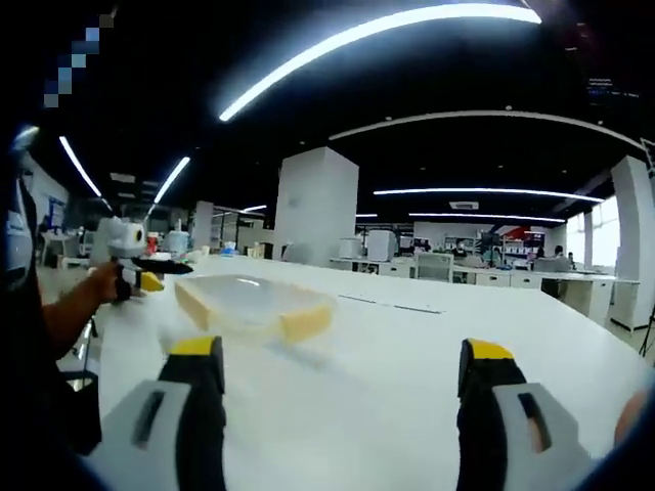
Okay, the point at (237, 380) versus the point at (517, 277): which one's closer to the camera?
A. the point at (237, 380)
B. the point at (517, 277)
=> A.
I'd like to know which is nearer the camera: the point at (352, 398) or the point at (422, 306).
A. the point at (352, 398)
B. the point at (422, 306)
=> A.
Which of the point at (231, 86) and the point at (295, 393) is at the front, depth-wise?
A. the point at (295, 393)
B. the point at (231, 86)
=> A.
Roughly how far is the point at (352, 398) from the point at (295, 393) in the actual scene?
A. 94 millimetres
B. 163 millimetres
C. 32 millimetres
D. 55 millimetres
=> D.
